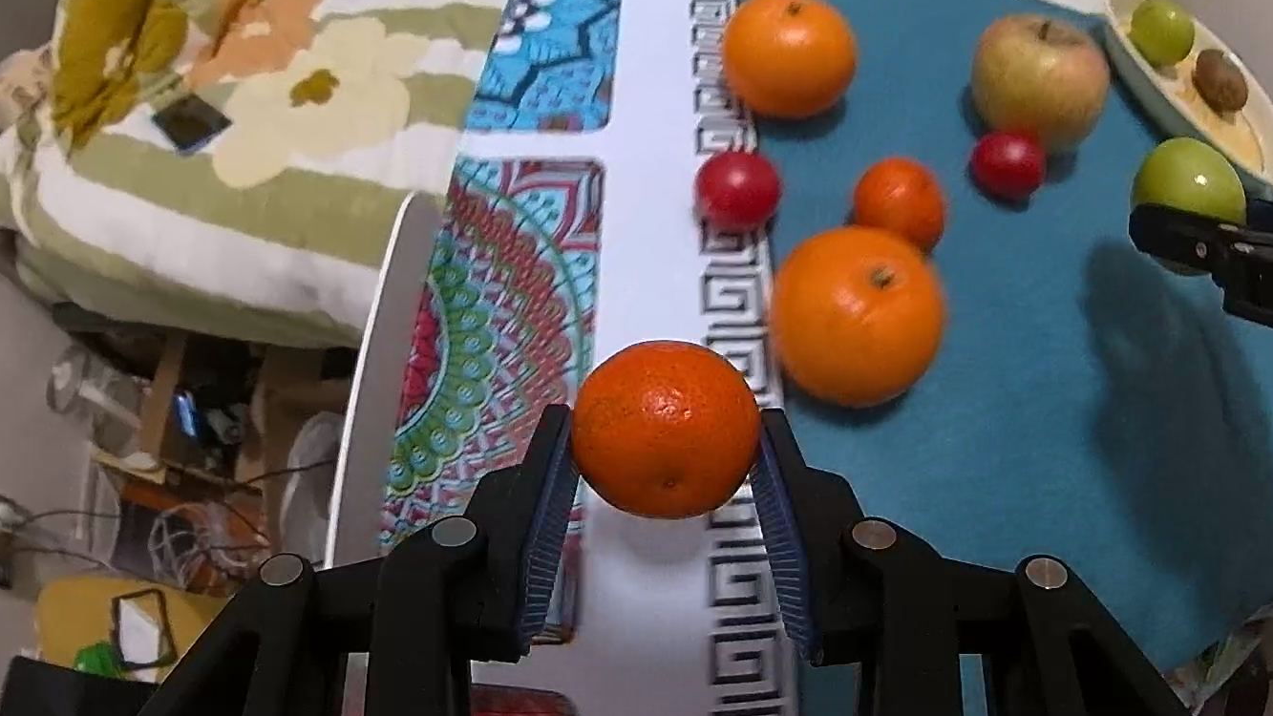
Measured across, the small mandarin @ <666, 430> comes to 0.04 m.
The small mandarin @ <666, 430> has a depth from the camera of 0.10 m.
